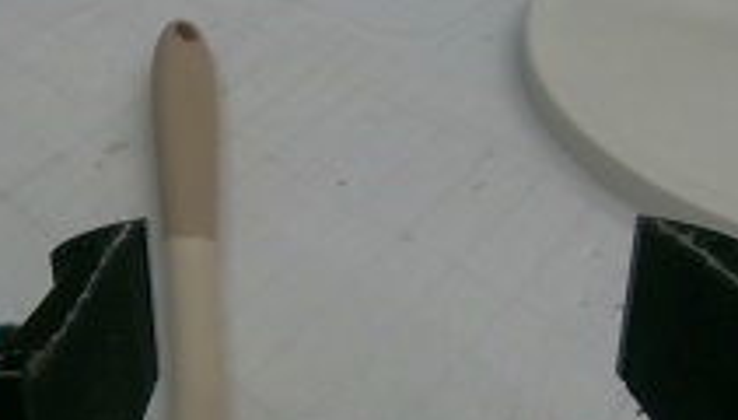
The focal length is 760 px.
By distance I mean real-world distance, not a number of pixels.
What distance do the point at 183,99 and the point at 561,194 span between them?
0.133 m

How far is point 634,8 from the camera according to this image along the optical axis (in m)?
0.293

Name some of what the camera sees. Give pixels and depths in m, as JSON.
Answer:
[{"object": "spatula", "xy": [190, 257], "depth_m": 0.224}]

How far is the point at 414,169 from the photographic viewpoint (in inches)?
9.90

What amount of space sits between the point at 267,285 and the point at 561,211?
9.2cm

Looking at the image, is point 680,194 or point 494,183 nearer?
point 680,194

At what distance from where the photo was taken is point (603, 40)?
0.279 meters

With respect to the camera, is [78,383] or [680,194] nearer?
[78,383]

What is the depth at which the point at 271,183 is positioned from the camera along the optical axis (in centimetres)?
24.9

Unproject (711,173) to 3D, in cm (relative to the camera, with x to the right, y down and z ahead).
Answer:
(10.0, -1.0, 23.1)

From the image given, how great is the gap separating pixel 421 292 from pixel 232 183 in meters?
0.076

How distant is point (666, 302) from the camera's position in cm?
9.6

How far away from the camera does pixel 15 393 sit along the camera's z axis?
0.064 meters

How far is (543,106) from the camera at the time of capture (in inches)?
10.34

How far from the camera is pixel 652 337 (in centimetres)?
9.9

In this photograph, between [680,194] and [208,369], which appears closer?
[208,369]

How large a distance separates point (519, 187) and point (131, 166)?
13.0 centimetres

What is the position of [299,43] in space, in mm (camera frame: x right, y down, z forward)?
(-29, -66, 305)
